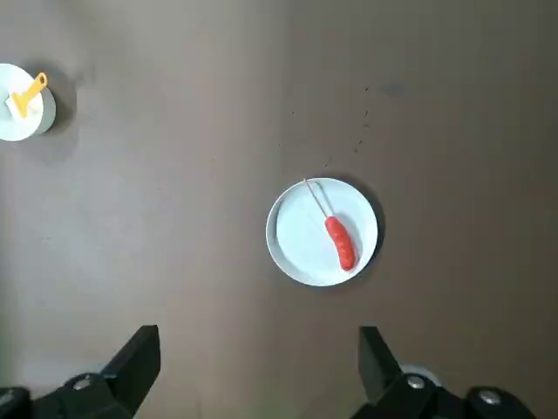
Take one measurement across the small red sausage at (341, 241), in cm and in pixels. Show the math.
Physical size ≈ 9.4 cm
Edges: (332, 216), (352, 268)
Size in pixels = sqrt((352 - 332)^2 + (268 - 216)^2) = 56 px
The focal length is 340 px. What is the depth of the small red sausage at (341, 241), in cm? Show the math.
Depth = focal length * physical size / size in pixels = 340 * 9.4 / 56 = 57.1 cm
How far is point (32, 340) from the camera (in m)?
0.66
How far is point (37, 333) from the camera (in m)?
0.65
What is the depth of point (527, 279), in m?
0.56
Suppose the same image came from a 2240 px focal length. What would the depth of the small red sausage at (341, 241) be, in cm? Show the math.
Depth = focal length * physical size / size in pixels = 2240 * 9.4 / 56 = 376.0 cm
